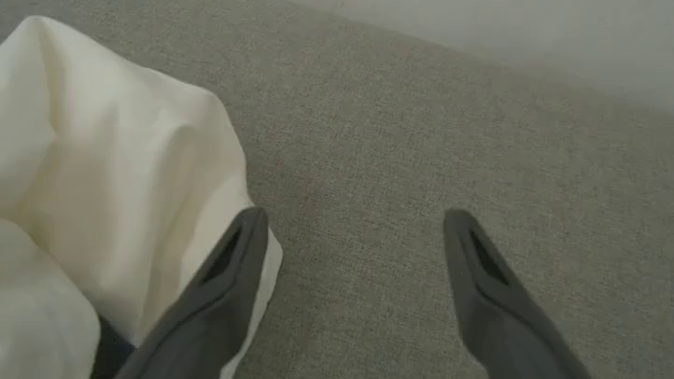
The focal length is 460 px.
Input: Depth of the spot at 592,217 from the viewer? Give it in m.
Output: 0.271
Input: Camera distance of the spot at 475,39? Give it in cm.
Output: 45.4
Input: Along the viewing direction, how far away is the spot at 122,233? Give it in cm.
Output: 16.8
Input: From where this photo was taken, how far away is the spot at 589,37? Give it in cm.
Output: 40.7
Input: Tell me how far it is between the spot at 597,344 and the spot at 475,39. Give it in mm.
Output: 324
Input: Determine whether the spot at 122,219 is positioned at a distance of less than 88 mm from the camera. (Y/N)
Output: N
